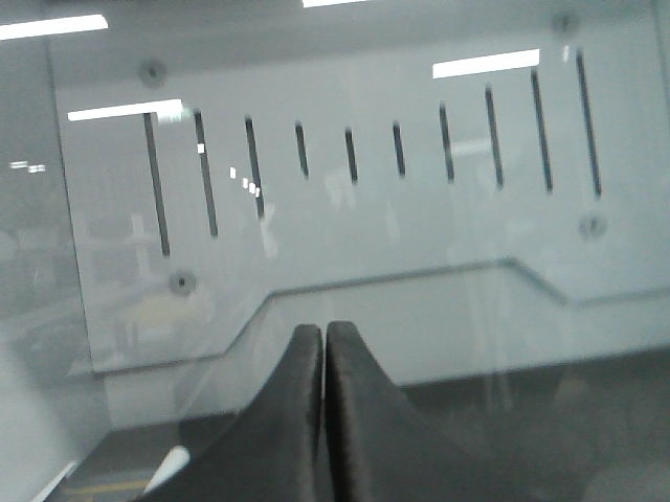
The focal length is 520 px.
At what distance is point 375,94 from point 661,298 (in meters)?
0.741

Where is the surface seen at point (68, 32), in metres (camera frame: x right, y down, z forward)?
(-0.498, -0.387, 1.011)

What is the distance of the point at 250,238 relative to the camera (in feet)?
3.392

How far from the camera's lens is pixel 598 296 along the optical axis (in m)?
1.077

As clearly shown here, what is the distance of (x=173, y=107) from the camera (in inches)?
40.21

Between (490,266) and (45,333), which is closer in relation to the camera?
(45,333)

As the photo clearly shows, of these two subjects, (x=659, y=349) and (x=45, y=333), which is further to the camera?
(x=659, y=349)

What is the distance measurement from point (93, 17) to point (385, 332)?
86.0cm

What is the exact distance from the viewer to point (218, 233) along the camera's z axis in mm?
1030

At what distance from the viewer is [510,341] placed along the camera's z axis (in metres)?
1.083

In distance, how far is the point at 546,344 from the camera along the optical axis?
3.570ft

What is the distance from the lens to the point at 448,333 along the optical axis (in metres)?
1.075

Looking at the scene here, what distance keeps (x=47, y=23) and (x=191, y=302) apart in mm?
613

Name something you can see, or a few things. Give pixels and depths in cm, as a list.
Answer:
- slotted back panel [345, 157]: 103.8 cm

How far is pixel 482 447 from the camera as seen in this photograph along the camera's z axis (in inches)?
30.42

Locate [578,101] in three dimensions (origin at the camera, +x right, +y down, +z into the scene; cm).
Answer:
(52.1, -26.3, 105.6)

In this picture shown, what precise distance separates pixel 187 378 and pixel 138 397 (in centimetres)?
10.7
